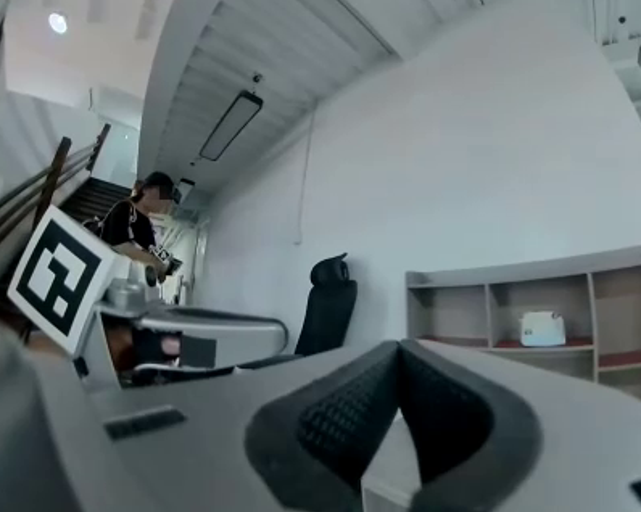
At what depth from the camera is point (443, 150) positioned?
0.93 meters

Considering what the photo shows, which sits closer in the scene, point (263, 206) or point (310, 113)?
point (310, 113)

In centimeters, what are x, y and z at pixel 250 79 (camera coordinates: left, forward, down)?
(68.5, 182.8, -145.9)

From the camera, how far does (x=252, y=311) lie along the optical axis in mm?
2289

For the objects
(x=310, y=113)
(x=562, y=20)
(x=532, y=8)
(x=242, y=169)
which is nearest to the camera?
(x=562, y=20)

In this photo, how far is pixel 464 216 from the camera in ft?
2.72

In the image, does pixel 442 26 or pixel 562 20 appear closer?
pixel 562 20

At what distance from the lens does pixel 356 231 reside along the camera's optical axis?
132.5cm

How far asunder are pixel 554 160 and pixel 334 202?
121.8 centimetres

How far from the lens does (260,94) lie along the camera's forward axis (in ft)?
6.53

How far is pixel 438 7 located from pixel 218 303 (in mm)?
3649

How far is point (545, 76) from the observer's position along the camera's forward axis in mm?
544

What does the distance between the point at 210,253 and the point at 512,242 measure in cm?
406.6

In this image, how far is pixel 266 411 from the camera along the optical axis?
0.06 meters

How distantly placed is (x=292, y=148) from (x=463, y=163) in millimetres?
1697

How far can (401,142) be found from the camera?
114.0 cm

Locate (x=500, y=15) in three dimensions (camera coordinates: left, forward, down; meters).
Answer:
(-0.869, 0.683, -1.298)

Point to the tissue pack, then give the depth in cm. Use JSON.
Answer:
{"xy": [540, 329], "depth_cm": 50.7}
